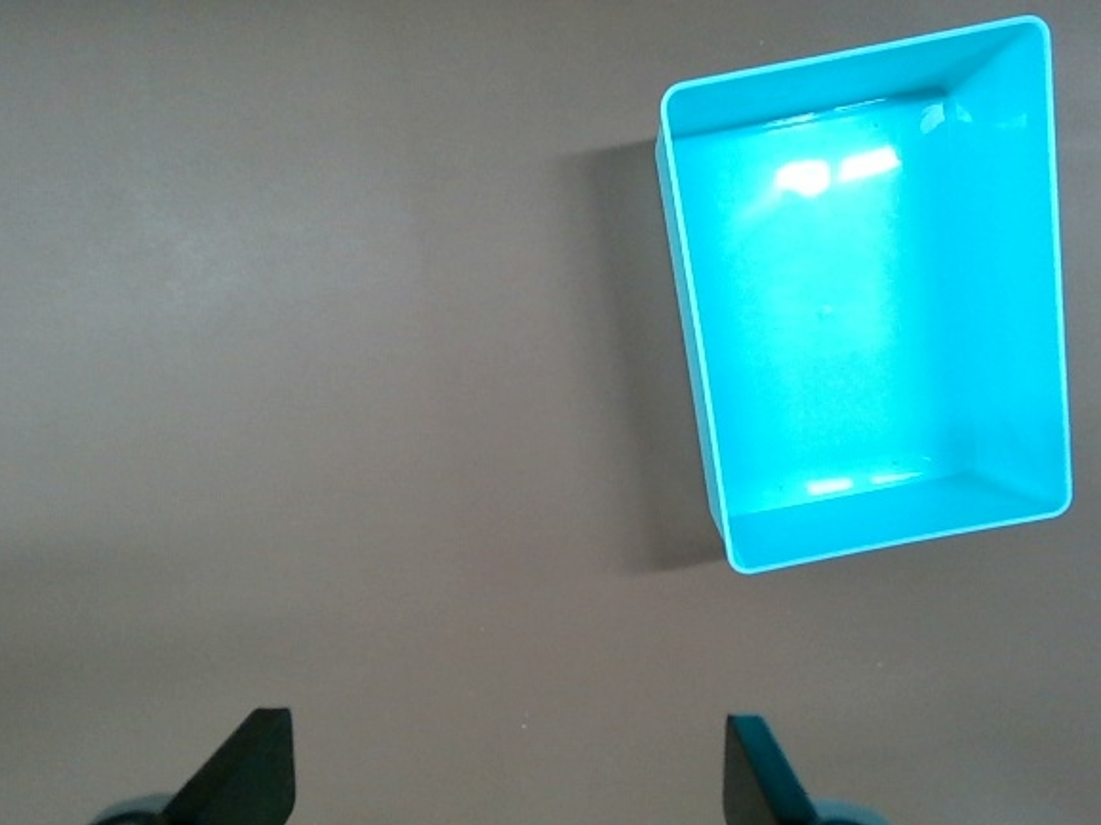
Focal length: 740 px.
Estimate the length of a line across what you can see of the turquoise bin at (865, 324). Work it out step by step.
Real size ~ 33.0 cm
Opposite edges: (845, 52), (921, 539)
Size in pixels = sqrt((921 - 845)**2 + (539 - 52)**2) = 493 px
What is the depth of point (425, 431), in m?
0.594
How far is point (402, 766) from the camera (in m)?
0.651
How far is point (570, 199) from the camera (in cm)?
56.1
